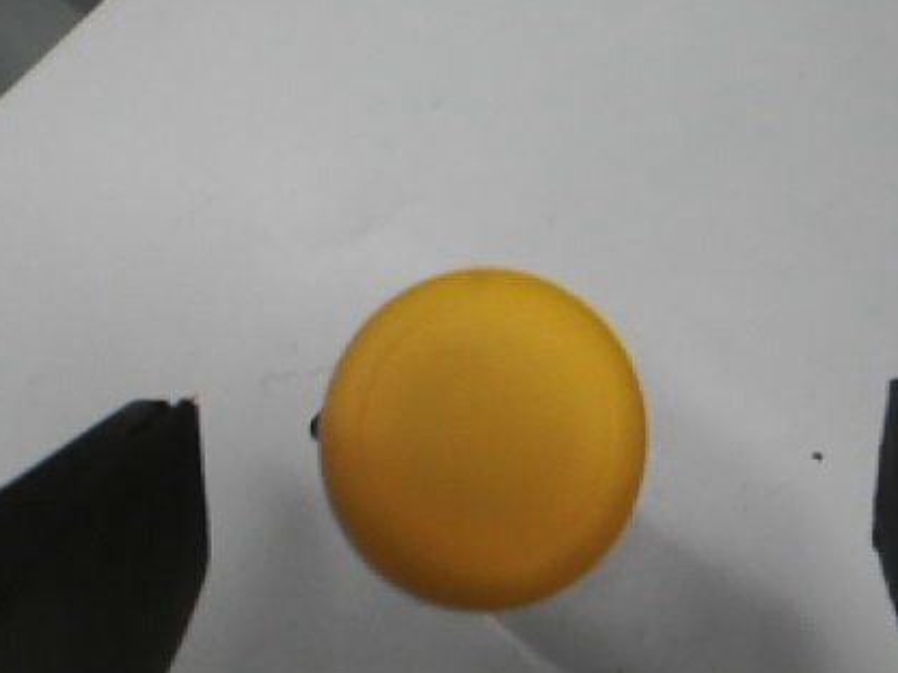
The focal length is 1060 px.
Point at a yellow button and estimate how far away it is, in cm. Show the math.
Pixel: (484, 410)
Edge pixels: (431, 597), (537, 278)
Span in the image = √((537 - 431)² + (597 - 278)²) = 336 px
Actual span ≈ 3.9 cm
Depth = focal length × actual span / span in the image = 1060 × 3.9 / 336 = 12.3 cm
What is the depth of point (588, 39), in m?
0.227
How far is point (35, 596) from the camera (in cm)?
7.8
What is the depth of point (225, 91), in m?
0.212
